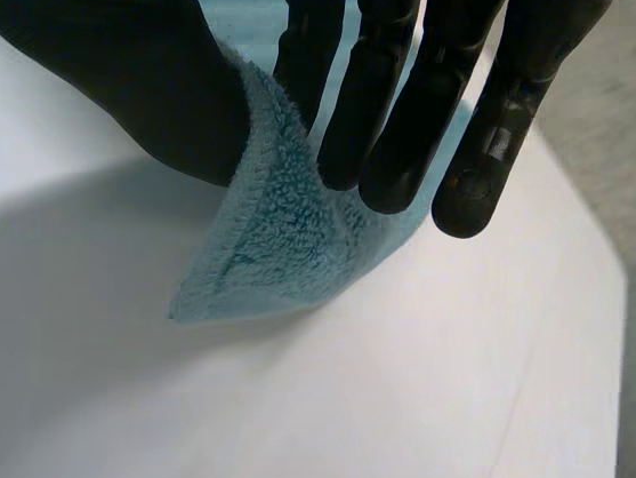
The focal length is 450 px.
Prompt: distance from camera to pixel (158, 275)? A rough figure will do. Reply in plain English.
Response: Somewhere near 17 centimetres.

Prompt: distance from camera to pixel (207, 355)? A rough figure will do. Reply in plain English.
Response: Somewhere near 18 centimetres.

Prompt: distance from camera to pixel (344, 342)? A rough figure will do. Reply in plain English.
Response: Somewhere near 22 centimetres.

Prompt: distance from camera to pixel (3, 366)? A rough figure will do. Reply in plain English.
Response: Somewhere near 14 centimetres.

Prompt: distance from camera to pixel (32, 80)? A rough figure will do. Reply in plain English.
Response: Somewhere near 17 centimetres.

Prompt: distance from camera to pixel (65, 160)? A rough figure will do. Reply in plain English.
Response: Somewhere near 17 centimetres.

